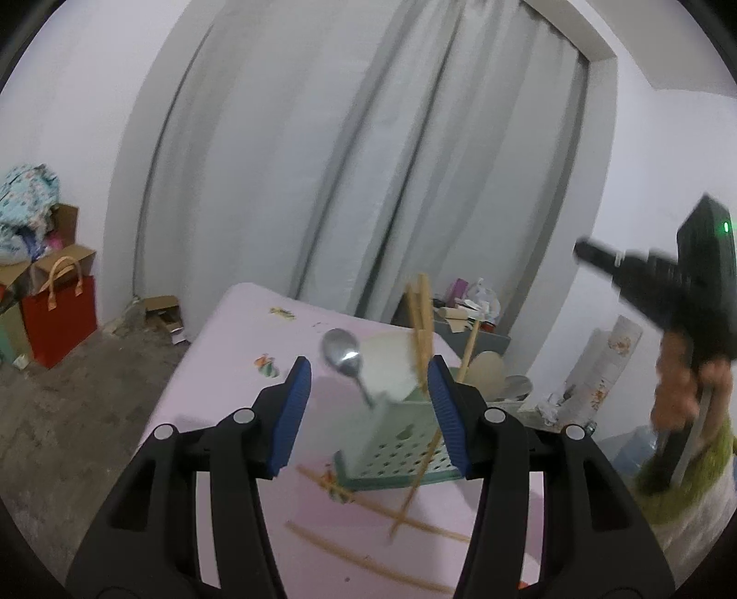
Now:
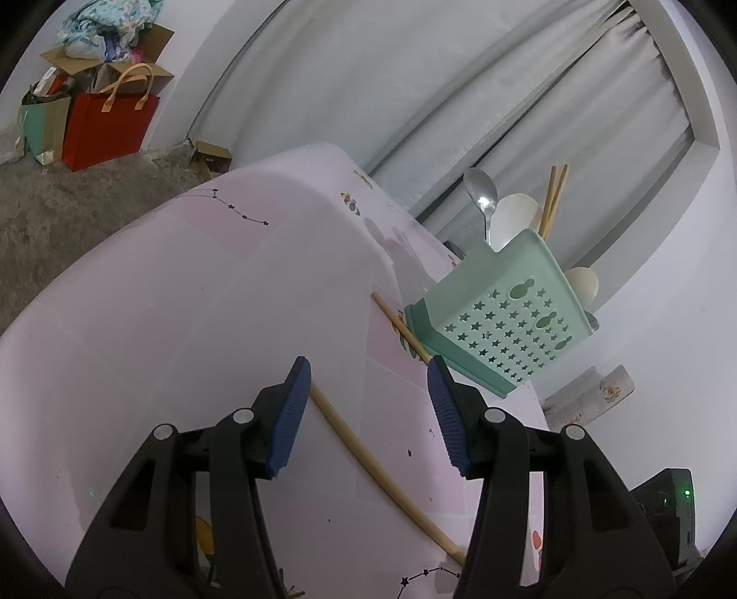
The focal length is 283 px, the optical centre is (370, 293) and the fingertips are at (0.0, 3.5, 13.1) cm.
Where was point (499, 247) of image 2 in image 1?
[376, 398]
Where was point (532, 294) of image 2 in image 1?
[416, 435]
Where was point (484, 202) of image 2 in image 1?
[351, 356]
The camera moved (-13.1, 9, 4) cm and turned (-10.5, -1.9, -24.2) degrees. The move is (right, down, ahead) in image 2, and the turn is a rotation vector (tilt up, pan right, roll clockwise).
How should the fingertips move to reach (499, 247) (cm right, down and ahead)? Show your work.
In image 1: (376, 398)
Lens distortion: too large to triangulate
Estimated depth ≈ 23.3 cm
Right of the camera ≈ 11.5 cm
Down from the camera ≈ -4.1 cm
From the fingertips = (right, down, depth) − fingertips = (11.5, -4.1, 23.3) − (0.0, 3.5, 13.1) = (11.5, -7.6, 10.2) cm
Between the fingers? no
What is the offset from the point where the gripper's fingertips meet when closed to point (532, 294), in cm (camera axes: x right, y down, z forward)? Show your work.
In image 1: (416, 435)
Lens distortion: too large to triangulate
Estimated depth ≈ 21.5 cm
Right of the camera ≈ 13.9 cm
Down from the camera ≈ 0.1 cm
From the fingertips = (right, down, depth) − fingertips = (13.9, 0.1, 21.5) − (0.0, 3.5, 13.1) = (13.9, -3.4, 8.4) cm
Between the fingers? no
